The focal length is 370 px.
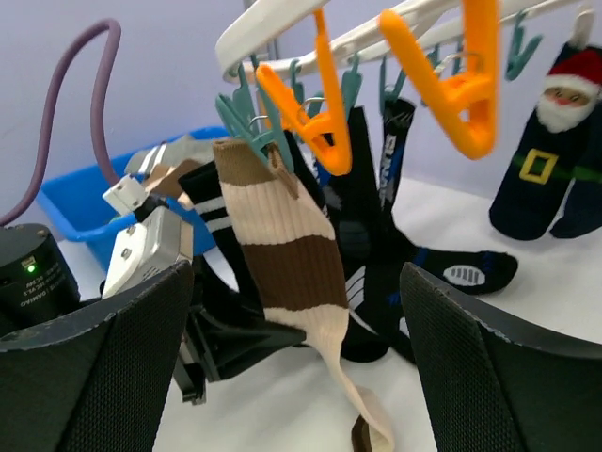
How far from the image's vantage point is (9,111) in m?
0.63

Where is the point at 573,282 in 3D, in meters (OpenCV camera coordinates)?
(0.333, 0.069, 0.448)

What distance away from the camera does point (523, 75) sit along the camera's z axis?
556 millimetres

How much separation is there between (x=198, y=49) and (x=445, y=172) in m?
0.60

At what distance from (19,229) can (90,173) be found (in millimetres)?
537

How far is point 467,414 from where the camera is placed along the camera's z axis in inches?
3.44

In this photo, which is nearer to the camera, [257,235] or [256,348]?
[257,235]

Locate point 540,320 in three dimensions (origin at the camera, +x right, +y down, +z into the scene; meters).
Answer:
(0.264, 0.106, 0.405)

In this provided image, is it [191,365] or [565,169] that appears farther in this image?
[565,169]

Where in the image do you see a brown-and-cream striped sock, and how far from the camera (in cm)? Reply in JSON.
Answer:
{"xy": [291, 255], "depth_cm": 26.4}

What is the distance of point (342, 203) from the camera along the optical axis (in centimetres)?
45.1

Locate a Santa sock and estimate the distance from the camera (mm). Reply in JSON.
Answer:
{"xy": [551, 151], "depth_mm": 424}

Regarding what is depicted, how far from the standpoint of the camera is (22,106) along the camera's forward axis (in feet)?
2.11

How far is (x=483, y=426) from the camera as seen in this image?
0.08 m

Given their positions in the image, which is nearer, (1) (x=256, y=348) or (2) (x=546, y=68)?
(1) (x=256, y=348)

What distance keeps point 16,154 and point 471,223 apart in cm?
80.0

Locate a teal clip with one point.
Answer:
(253, 122)

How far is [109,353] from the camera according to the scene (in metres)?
0.08

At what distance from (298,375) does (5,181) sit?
2.106 feet

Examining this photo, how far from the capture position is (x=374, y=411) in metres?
0.34
